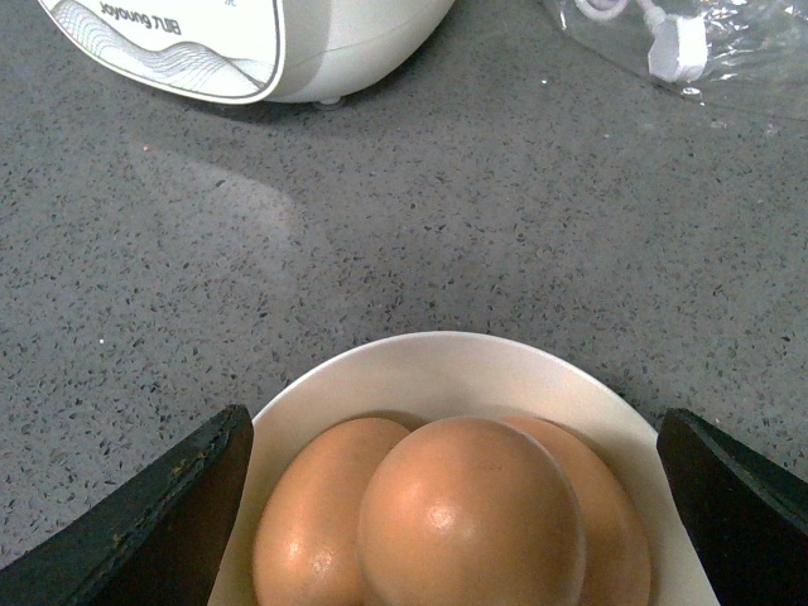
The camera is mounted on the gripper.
**Camera-to-white kitchen appliance range?**
22cm

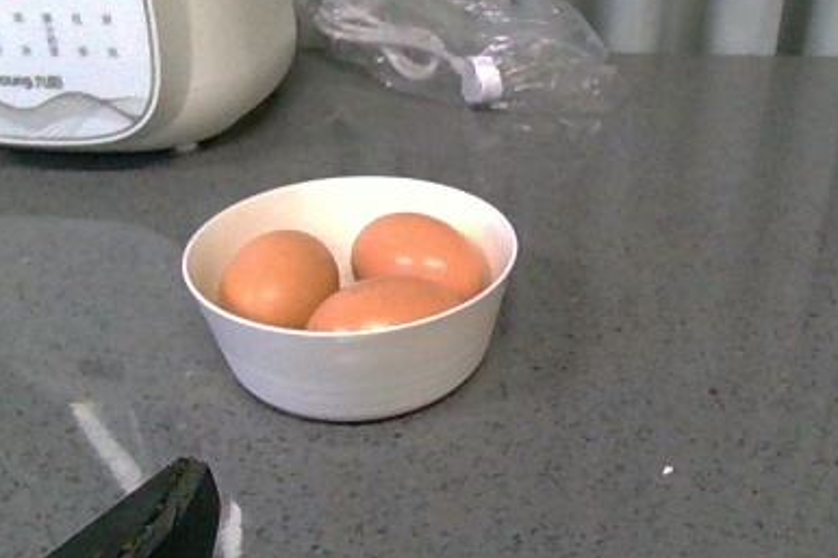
**Camera-to-white bowl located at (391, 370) range?**
28cm

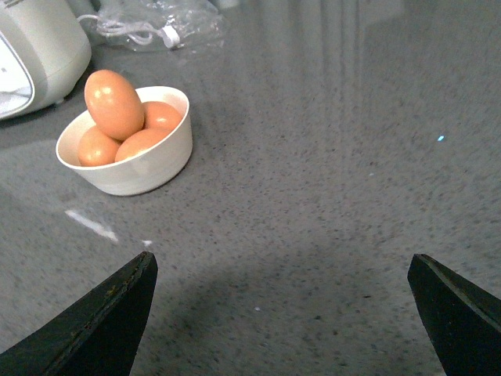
**Camera-to-white bowl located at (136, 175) range?**
25cm

